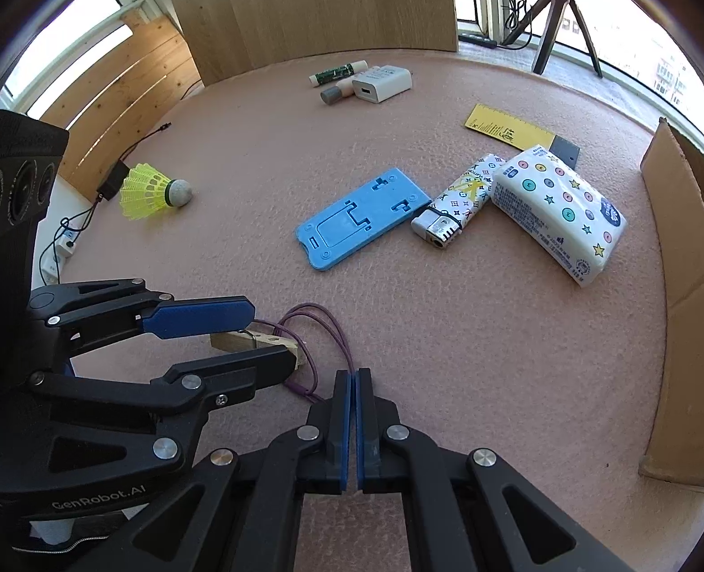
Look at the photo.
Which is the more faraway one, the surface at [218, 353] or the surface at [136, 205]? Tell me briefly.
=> The surface at [136, 205], by depth.
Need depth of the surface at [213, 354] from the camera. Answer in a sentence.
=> That's 15.1 cm.
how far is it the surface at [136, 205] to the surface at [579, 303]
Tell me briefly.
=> 36.4 cm
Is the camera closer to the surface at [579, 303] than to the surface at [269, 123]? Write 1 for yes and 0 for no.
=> 1
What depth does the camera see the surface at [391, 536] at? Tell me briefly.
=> Somewhere near 8.7 cm.
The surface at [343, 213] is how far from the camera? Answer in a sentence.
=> The camera is 16.2 cm from the surface at [343, 213].
